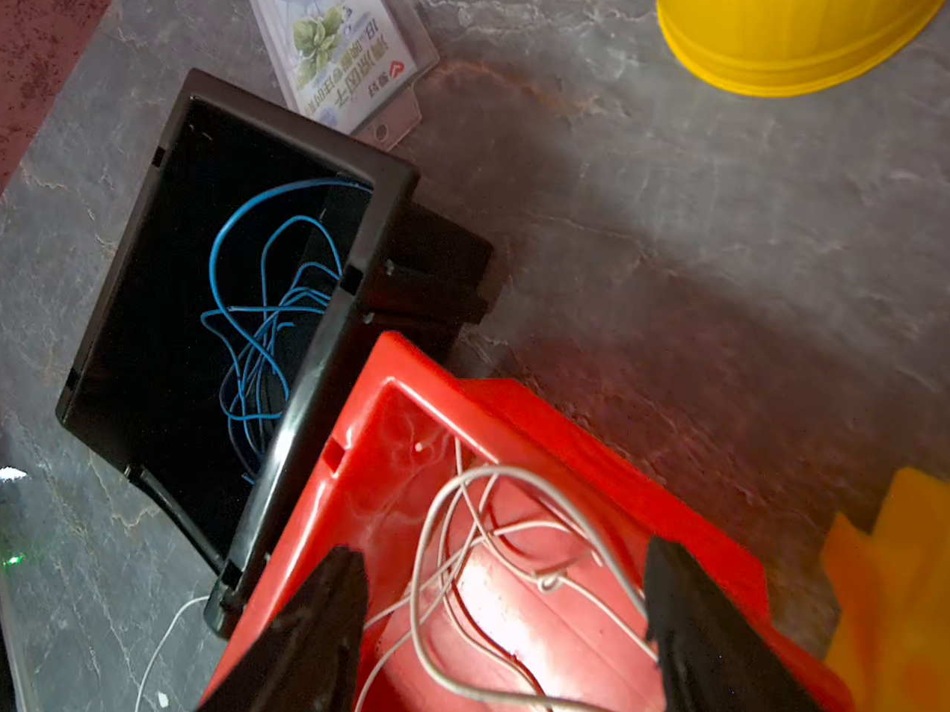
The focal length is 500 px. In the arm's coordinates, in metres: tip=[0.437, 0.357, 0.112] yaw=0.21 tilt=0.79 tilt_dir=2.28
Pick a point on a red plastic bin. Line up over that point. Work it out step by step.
Red plastic bin: pixel (529, 439)
Going straight down, the gripper lands at: (616, 496)
Error right in the picture ≈ -0.001 m
Error up in the picture ≈ 0.022 m
Picture right, in the arm's axes = (cos(yaw), sin(yaw)) = (cos(0.21), sin(0.21)) = (0.978, 0.208)
Picture up, in the arm's axes = (-sin(yaw), cos(yaw)) = (-0.208, 0.978)
Move = error right · picture right + error up · picture up = -0.001 · (0.978, 0.208) + 0.022 · (-0.208, 0.978) = (-0.006, 0.021) m
Target = tip + move = (0.437, 0.357) + (-0.006, 0.021) = (0.431, 0.378) m
Length of the move = √((-0.006)² + 0.021²) = 0.022 m
Already lined up (within 0.02 m)? 0.022 ≥ 0.02, so no
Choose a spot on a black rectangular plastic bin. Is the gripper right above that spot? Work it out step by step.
Black rectangular plastic bin: pixel (140, 408)
Going straight down, the gripper lands at: (616, 496)
Error right in the picture ≈ -0.196 m
Error up in the picture ≈ 0.026 m
Picture right, in the arm's axes = (cos(yaw), sin(yaw)) = (cos(0.21), sin(0.21)) = (0.978, 0.208)
Picture up, in the arm's axes = (-sin(yaw), cos(yaw)) = (-0.208, 0.978)
Move = error right · picture right + error up · picture up = -0.196 · (0.978, 0.208) + 0.026 · (-0.208, 0.978) = (-0.197, -0.015) m
Target = tip + move = (0.437, 0.357) + (-0.197, -0.015) = (0.240, 0.342) m
Length of the move = √((-0.197)² + (-0.015)²) = 0.198 m
Lined up (within 0.02 m)? 0.198 ≥ 0.02, so no
